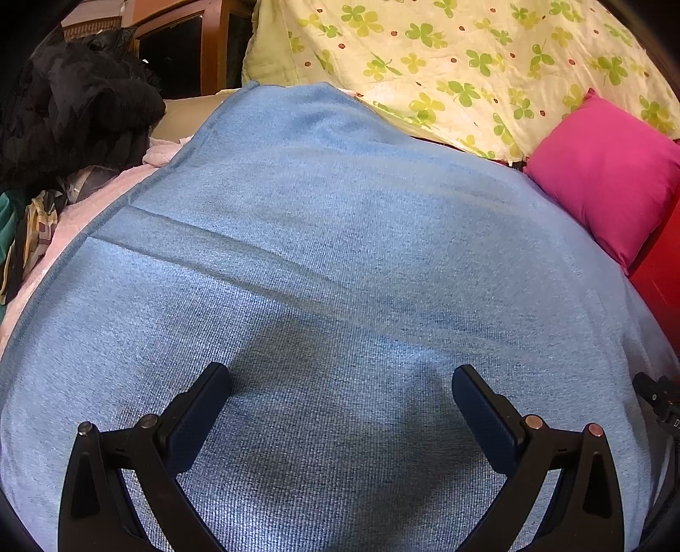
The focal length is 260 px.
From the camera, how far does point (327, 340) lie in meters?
0.125

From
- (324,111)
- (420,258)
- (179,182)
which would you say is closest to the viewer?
(420,258)

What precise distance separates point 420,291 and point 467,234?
9.6 cm

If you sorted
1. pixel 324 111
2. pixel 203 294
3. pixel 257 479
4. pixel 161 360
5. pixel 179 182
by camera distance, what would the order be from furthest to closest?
1. pixel 324 111
2. pixel 179 182
3. pixel 203 294
4. pixel 161 360
5. pixel 257 479

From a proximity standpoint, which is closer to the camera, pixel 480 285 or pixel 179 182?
pixel 480 285

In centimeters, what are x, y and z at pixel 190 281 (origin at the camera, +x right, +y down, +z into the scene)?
(-8.8, -0.6, 13.7)

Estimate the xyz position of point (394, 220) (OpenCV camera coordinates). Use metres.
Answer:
(0.045, -0.059, 0.206)

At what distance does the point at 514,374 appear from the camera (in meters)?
0.116

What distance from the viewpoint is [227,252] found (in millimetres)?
156

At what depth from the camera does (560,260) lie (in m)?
0.201

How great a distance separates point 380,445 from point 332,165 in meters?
0.281

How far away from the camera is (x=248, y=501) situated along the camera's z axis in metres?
0.068

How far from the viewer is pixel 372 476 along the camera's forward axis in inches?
3.24

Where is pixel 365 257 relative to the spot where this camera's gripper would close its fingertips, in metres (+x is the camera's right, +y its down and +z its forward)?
(0.017, -0.058, 0.040)

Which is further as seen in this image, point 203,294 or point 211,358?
point 203,294

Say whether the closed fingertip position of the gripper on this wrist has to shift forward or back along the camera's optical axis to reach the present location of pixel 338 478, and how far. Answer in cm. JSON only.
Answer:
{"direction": "back", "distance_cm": 5.0}

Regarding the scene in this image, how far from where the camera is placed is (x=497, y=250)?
0.640 feet

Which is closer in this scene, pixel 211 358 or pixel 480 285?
pixel 211 358

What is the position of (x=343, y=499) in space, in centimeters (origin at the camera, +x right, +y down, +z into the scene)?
(0.2, 7.7, 7.4)

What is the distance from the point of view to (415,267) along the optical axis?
169 millimetres

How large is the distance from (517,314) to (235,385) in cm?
17.4

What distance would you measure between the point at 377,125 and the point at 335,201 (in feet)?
1.002

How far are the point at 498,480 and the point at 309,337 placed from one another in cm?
11.7

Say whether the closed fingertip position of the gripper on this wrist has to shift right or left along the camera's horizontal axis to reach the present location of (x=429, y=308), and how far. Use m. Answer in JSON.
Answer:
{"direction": "right", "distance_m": 0.053}

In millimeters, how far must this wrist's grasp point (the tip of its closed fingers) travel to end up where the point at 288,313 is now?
35

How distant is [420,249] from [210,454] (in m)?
0.180

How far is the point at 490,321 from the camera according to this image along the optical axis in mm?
142
